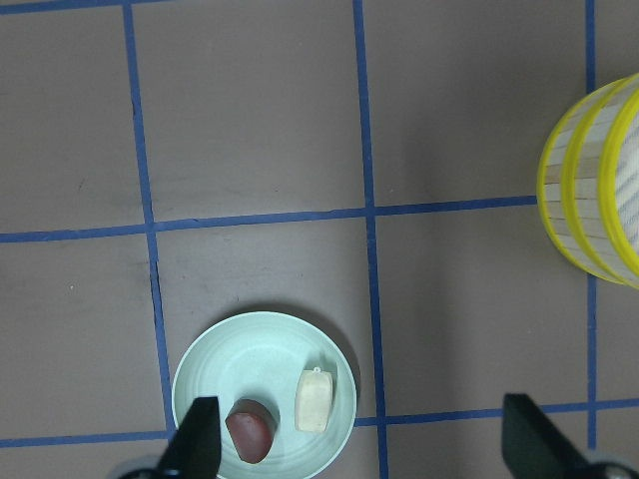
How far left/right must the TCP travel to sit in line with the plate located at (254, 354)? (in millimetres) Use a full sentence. Relative to the jaws, the side-to-side position of the plate located at (254, 354) is 89mm to the left.
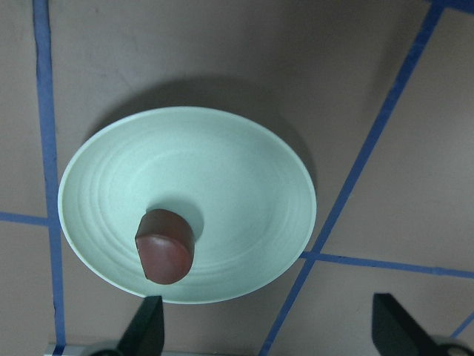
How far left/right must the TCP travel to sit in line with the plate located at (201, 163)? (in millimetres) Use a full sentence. Relative to the jaws, the side-to-side position of the plate located at (201, 163) is 41mm to the left.
